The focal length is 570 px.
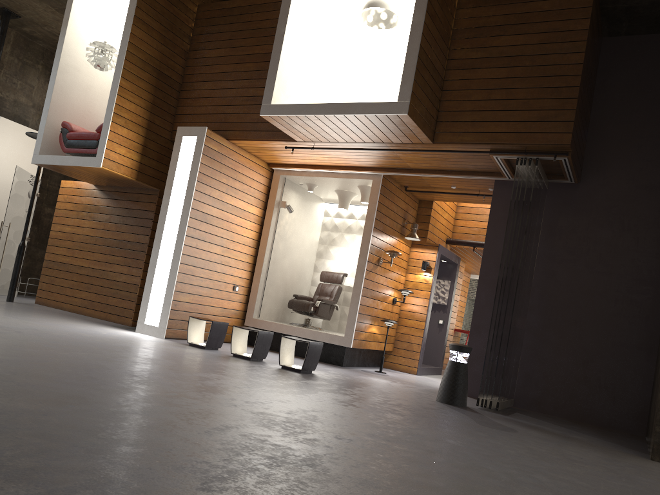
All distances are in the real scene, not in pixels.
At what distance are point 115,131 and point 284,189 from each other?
2.85 meters

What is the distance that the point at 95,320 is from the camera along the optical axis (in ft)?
29.3

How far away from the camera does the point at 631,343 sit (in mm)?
6996

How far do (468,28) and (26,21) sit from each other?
27.2 feet

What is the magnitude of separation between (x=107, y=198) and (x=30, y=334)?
4.40 meters

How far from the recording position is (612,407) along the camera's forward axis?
6992mm

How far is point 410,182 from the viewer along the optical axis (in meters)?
9.10

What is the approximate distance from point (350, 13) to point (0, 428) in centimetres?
783

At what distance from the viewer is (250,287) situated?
9.61 metres

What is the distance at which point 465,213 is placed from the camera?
1129 cm

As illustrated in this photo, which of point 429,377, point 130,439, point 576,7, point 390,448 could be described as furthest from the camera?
point 429,377

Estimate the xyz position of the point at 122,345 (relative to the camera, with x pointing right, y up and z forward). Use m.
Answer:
(-2.29, -0.77, 6.29)

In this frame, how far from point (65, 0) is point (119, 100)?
8.95 ft

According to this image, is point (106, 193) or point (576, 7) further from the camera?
point (106, 193)

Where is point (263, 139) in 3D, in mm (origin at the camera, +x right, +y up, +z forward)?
(-962, 1988, 8314)

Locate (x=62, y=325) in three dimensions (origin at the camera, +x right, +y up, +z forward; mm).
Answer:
(-3397, -633, 7259)

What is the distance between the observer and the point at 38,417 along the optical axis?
276 centimetres

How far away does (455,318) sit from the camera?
48.1ft

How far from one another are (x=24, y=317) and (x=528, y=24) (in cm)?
725

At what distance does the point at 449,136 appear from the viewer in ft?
22.9

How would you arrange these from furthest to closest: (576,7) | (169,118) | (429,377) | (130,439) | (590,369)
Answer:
(429,377)
(169,118)
(590,369)
(576,7)
(130,439)

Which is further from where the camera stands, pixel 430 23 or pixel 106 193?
pixel 106 193

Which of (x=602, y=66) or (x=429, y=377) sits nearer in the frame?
(x=602, y=66)
